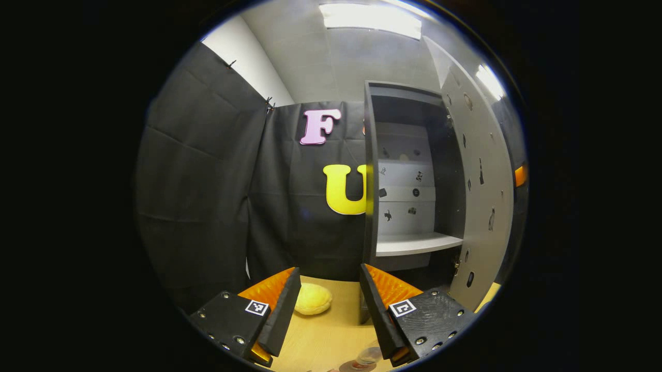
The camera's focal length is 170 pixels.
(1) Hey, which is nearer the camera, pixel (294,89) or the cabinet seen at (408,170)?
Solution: cabinet seen at (408,170)
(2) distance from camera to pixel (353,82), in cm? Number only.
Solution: 242.0
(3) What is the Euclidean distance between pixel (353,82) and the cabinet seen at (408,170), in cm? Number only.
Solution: 270.2
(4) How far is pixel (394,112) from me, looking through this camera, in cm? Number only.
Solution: 62.6
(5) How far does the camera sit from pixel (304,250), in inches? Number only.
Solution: 36.8
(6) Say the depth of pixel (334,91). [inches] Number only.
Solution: 108.5
